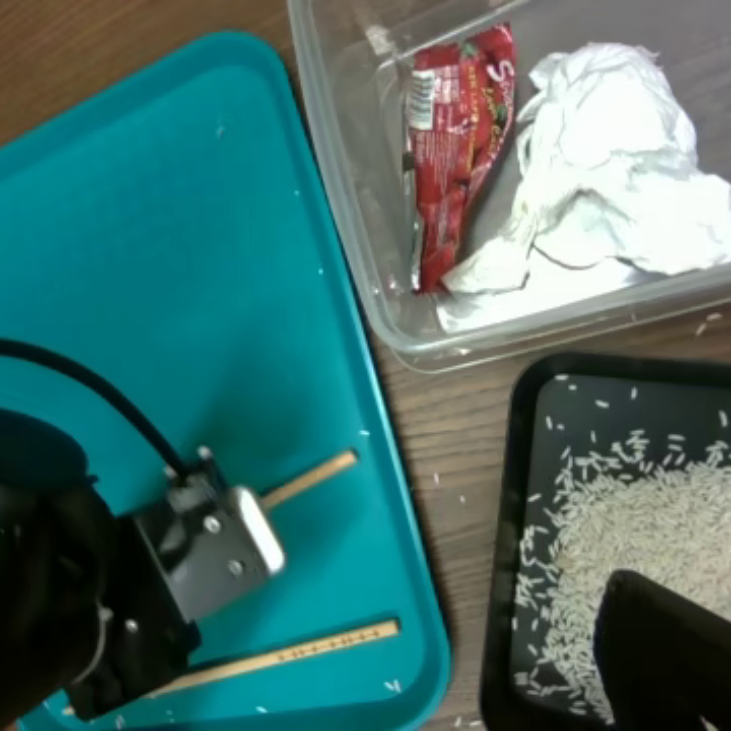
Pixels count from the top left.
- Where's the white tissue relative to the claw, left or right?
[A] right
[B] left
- A
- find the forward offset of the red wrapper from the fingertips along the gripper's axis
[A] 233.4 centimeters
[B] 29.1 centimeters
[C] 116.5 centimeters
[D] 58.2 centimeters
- B
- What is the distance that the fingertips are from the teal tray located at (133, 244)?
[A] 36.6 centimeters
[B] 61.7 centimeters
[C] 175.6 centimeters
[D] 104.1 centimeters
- A
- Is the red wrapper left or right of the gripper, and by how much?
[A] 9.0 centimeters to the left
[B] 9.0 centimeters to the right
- B
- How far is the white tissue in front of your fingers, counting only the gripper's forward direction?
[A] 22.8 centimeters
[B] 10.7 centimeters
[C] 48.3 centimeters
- A
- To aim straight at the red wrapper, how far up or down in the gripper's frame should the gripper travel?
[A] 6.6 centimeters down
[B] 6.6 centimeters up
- B
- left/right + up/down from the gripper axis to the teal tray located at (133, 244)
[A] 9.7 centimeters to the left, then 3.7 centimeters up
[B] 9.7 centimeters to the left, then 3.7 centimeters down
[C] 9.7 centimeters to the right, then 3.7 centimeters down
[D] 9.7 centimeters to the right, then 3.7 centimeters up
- B
